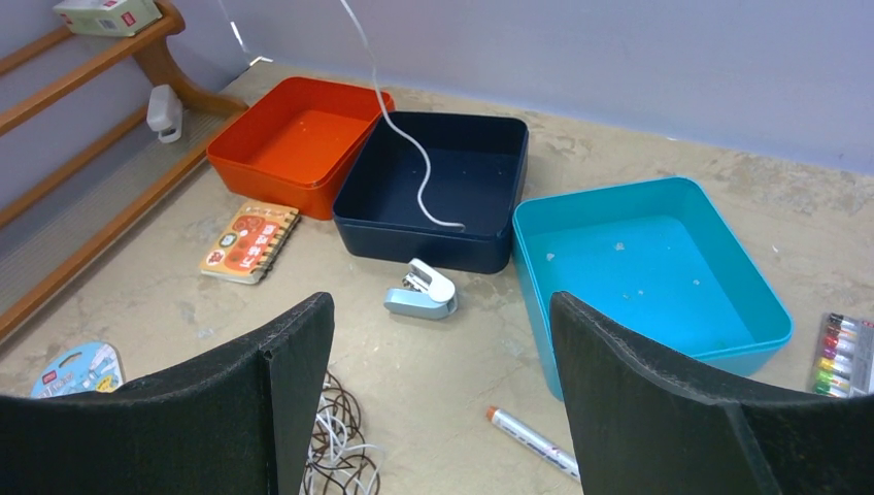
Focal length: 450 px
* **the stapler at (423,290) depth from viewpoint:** 43 cm
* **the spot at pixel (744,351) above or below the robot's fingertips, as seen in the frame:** below
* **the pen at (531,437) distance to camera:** 35 cm
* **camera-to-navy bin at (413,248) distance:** 45 cm
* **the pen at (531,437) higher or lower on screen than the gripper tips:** lower
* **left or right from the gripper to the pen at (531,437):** right
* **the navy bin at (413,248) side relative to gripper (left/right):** left
